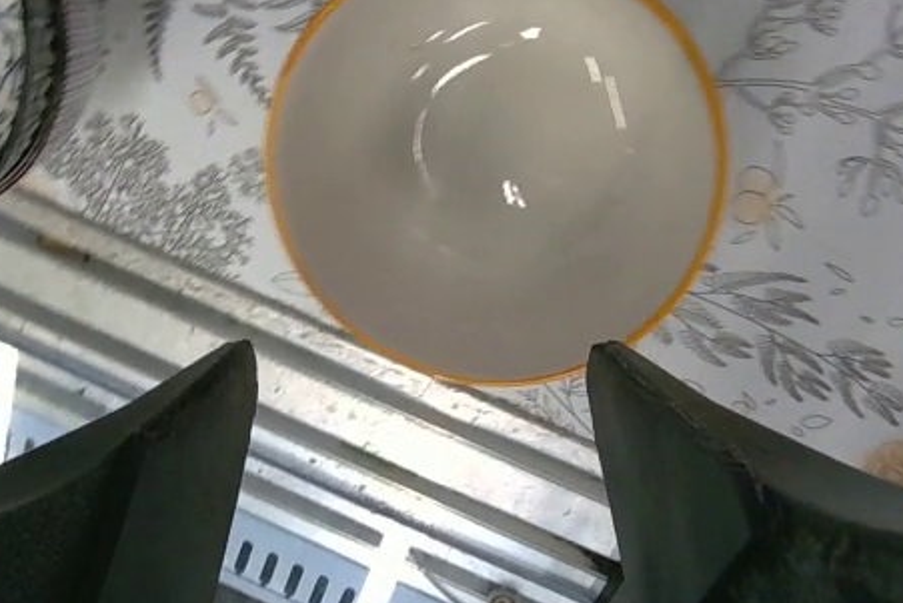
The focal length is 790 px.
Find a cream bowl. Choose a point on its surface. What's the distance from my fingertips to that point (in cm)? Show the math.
Where the fingertips would meet: pixel (422, 359), depth ≈ 14.9 cm
Cream bowl: pixel (495, 137), depth ≈ 23.8 cm
Ahead = object depth − fingertip depth = 23.8 − 14.9 = 8.9 cm
Right of the fingertips ≈ 2.2 cm
Down from the fingertips ≈ -5.6 cm
Straight-line distance = √(ahead² + right² + down²) = √(8.9² + 2.2² + (-5.6)²) = 10.7 cm
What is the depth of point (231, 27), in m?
0.245
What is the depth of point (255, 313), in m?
0.276
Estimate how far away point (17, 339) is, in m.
0.302
